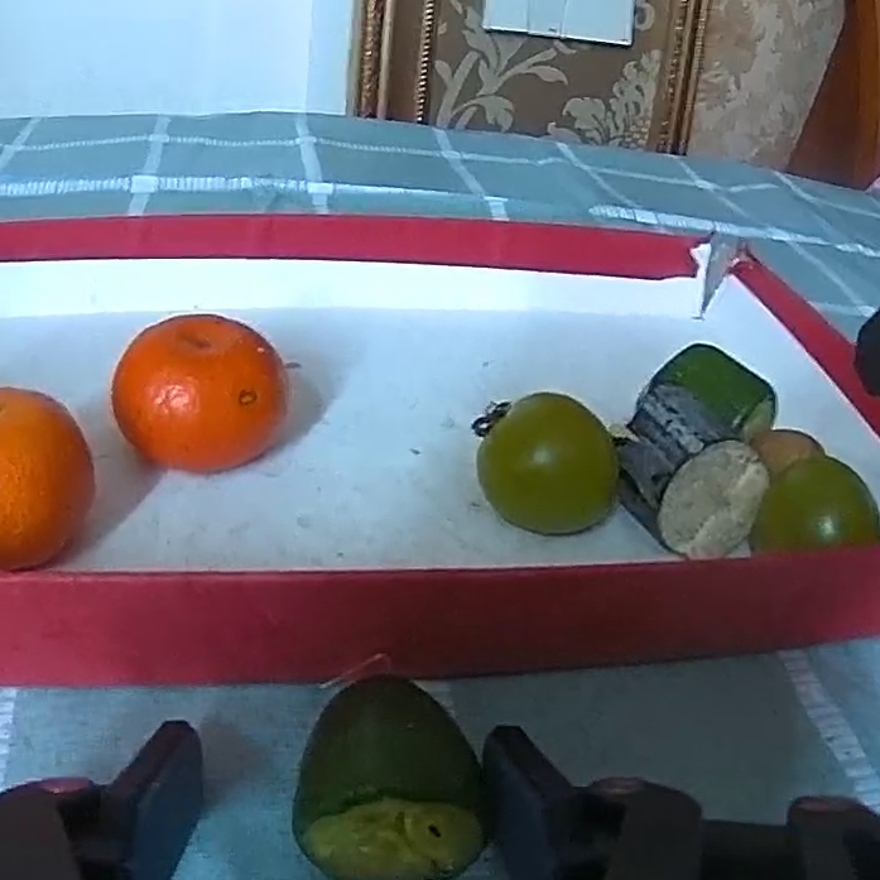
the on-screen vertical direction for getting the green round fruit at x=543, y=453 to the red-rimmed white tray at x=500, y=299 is up
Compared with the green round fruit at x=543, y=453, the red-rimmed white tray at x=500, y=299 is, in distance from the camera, farther.
